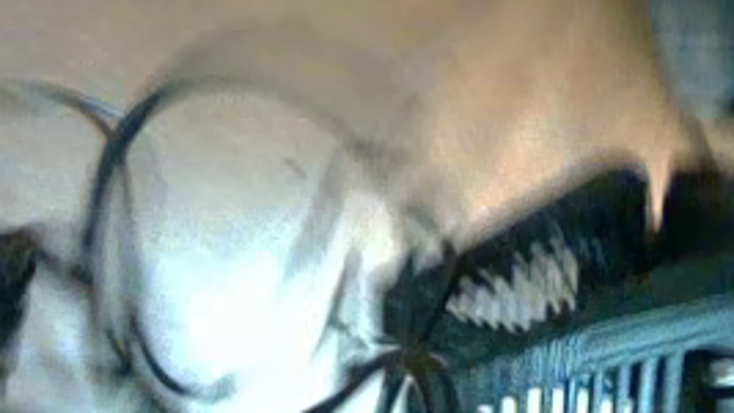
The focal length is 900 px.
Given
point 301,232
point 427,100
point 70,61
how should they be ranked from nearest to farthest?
point 70,61, point 301,232, point 427,100

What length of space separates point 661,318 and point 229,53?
0.992 feet

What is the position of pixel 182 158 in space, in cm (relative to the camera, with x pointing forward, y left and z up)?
(39.0, 7.6, 2.1)

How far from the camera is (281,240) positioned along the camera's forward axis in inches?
16.69

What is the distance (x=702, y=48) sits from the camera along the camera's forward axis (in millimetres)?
186

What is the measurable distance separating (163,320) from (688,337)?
9.86 inches

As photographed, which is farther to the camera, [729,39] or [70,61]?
[70,61]

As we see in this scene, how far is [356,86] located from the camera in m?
0.490

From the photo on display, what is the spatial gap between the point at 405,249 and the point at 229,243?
0.409 feet

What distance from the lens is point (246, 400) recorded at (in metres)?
0.391

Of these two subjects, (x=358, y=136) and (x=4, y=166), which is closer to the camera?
(x=4, y=166)

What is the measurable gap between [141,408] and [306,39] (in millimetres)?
205

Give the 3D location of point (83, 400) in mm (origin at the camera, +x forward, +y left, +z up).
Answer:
(336, 100, -69)

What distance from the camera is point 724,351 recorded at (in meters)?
0.160

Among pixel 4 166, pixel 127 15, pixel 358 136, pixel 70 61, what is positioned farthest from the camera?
pixel 358 136

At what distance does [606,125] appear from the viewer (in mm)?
739

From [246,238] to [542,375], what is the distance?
0.256 metres

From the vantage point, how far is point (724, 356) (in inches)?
6.39

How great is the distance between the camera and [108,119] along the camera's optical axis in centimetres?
36.6

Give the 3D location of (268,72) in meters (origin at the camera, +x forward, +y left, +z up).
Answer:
(0.440, 0.046, 0.065)

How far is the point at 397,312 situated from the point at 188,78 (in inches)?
8.15

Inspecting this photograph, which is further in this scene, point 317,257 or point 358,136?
point 358,136

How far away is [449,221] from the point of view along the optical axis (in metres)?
0.533
